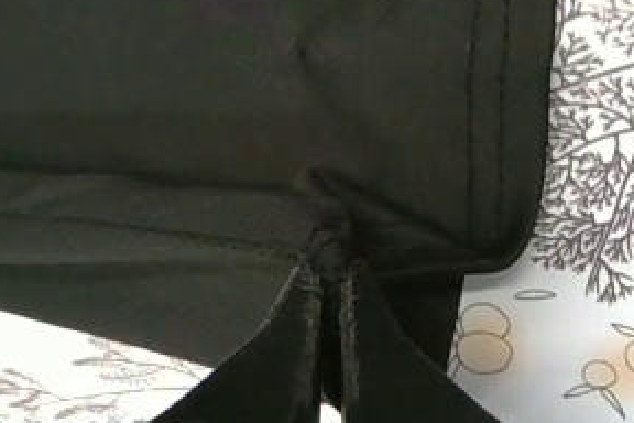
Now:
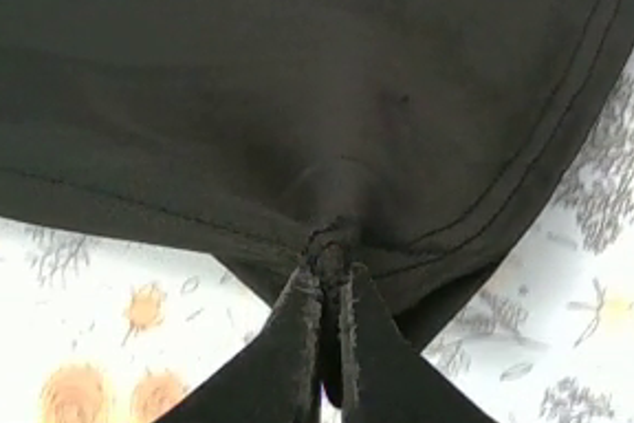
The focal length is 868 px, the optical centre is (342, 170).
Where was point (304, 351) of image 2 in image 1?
on the gripper
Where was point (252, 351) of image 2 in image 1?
on the gripper
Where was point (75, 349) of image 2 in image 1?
out of view
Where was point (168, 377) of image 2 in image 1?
out of view
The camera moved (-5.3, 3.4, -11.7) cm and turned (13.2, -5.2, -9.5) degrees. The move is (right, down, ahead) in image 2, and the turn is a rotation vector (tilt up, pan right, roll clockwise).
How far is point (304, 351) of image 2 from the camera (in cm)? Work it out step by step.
In image 1: it moves with the camera, so can't triangulate
Estimated depth ≈ 10.3 cm
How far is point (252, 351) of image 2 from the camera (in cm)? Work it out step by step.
In image 1: it moves with the camera, so can't triangulate
Estimated depth ≈ 10.4 cm
